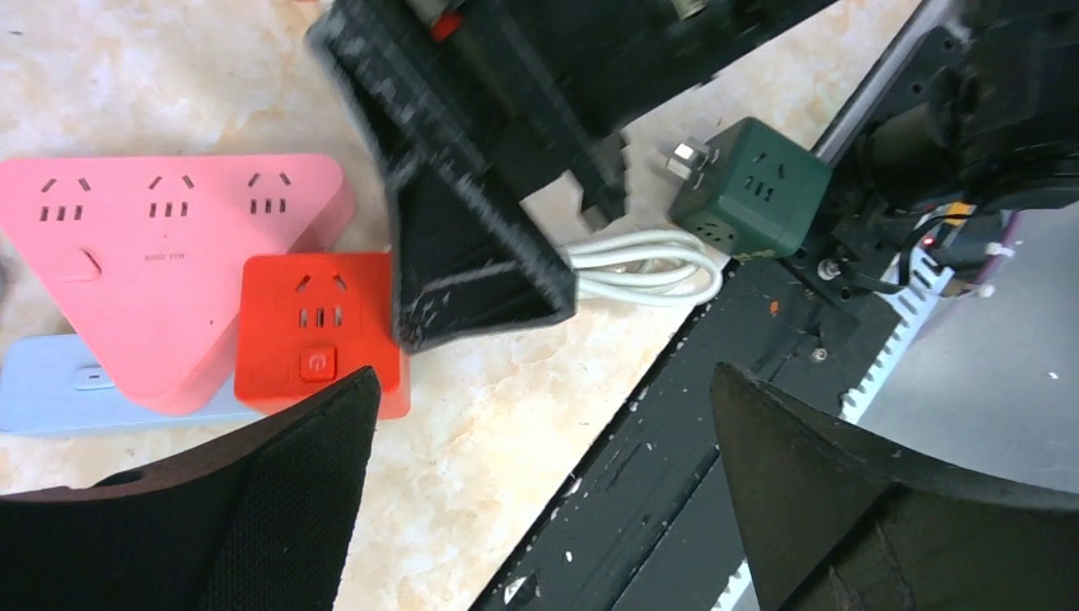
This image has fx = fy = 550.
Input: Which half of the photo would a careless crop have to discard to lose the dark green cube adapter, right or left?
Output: Right
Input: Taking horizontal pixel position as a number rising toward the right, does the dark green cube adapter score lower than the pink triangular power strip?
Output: No
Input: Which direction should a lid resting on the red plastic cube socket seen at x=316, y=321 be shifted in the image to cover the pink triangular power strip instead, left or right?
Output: Left
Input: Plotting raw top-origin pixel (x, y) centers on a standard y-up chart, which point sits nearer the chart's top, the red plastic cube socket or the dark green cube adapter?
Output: The red plastic cube socket
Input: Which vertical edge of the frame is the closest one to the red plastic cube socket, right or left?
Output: Left
